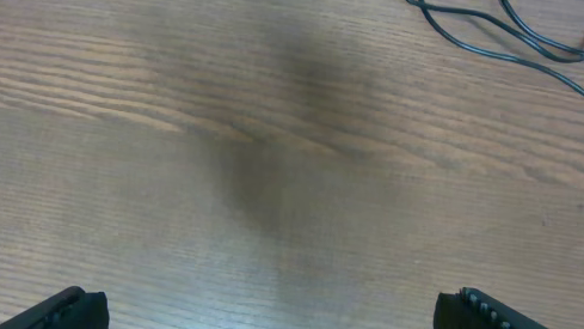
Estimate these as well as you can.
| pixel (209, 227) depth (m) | 0.32 |
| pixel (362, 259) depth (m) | 0.32 |
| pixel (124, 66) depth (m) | 0.35 |
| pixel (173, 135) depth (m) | 0.34 |
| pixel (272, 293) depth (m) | 0.31 |
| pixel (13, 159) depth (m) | 0.32 |
